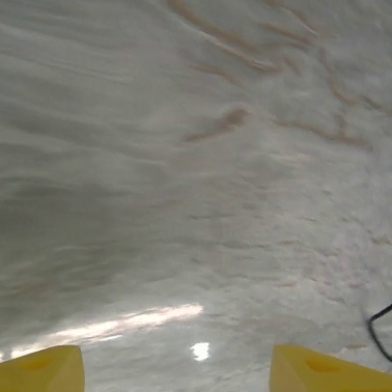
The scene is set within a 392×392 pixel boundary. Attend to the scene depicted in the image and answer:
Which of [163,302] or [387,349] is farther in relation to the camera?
[387,349]

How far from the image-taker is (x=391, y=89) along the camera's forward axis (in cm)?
16.7

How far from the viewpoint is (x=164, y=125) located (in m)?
0.127

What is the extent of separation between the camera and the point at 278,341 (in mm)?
157

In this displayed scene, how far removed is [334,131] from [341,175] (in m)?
0.018

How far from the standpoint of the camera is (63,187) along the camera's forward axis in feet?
0.379

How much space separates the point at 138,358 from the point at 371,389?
0.081 metres

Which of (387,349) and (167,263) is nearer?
(167,263)

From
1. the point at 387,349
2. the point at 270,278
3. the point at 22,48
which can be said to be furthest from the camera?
the point at 387,349

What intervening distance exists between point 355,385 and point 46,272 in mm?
85

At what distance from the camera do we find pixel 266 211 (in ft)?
0.484

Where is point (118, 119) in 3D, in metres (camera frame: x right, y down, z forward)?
(-0.023, -0.023, 0.121)

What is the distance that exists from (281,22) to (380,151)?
67 millimetres

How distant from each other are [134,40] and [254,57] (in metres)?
0.042

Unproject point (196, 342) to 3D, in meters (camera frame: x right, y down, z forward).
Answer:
(0.000, 0.052, 0.141)

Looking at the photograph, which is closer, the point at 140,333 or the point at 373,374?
the point at 373,374

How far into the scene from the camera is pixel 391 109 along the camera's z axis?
16.9 cm

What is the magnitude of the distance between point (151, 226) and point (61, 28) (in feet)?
0.206

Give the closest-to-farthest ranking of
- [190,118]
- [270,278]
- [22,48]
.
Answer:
[22,48] → [190,118] → [270,278]

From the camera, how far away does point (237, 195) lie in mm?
142

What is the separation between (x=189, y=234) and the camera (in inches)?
5.32

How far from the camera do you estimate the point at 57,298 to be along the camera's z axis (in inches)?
4.65

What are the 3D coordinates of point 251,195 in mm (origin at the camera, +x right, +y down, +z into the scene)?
(19, 0, 144)
